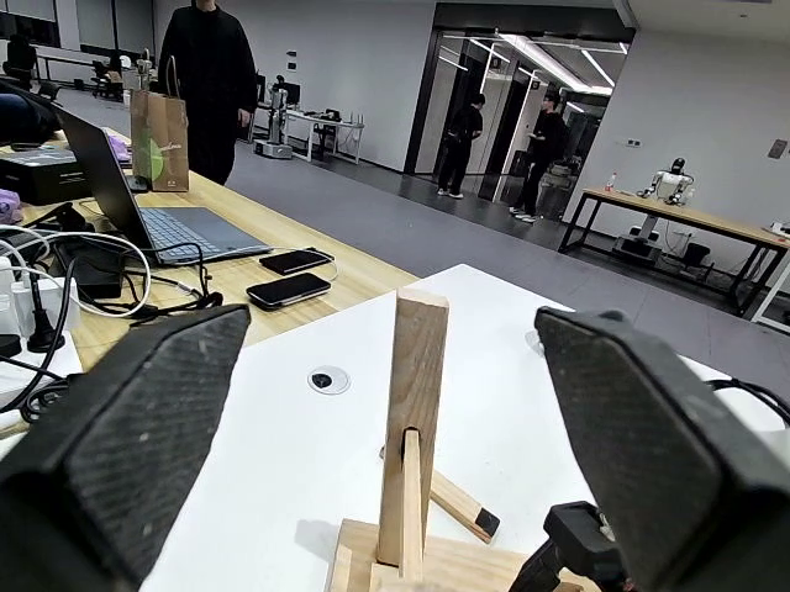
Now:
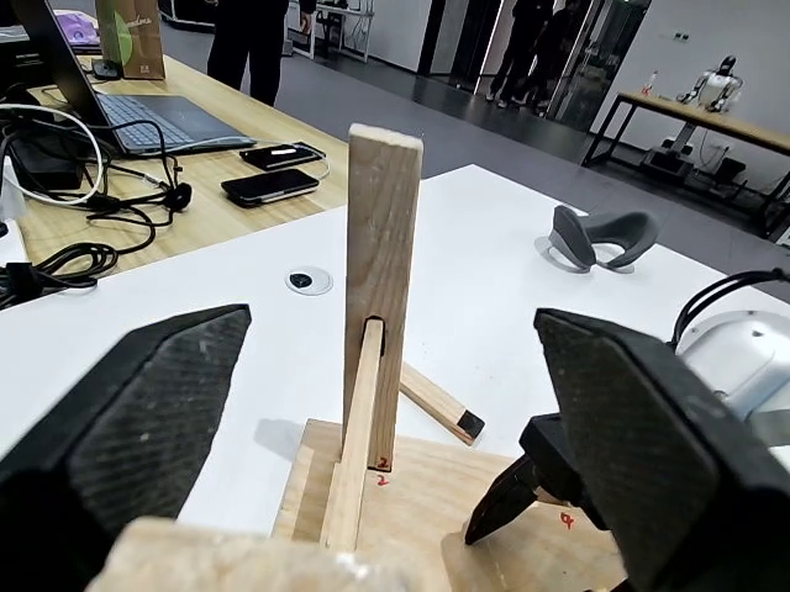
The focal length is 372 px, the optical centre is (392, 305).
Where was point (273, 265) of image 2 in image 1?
[296, 366]
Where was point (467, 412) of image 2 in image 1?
[483, 510]
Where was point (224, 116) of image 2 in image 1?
[242, 225]
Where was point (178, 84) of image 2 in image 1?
[200, 195]
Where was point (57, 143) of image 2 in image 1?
[102, 257]
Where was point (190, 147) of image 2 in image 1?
[217, 256]
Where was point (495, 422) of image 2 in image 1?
[510, 519]
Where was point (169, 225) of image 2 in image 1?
hidden
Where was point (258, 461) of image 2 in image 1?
[298, 564]
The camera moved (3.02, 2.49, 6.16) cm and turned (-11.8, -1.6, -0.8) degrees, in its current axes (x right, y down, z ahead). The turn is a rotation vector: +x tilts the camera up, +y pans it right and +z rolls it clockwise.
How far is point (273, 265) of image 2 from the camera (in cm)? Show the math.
Match in image 1: (296, 366)
Lens distortion: small
Corrected for the turn = (296, 366) rotated by (11.8, 1.6, 0.8) degrees = (308, 287)
Shift in x = 308 - 273 = 35 px
Pixels from centre = 308 - 392 = -84 px
Depth = (focal length * move right - pixels from centre * move ahead) / shift = (372 * 3.02 - (-84) * 6.16) / 35 = (1123.44 - (-517.44)) / 35 = 1640.88 / 35 = 46.9 cm
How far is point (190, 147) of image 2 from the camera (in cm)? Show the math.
Match in image 1: (217, 256)
Lens distortion: small
Corrected for the turn = (217, 256) rotated by (11.8, 1.6, 0.8) degrees = (222, 173)
Shift in x = 222 - 190 = 32 px
Pixels from centre = 222 - 392 = -170 px
Depth = (focal length * move right - pixels from centre * move ahead) / shift = (372 * 3.02 - (-170) * 6.16) / 32 = (1123.44 - (-1047.2)) / 32 = 2170.64 / 32 = 67.8 cm
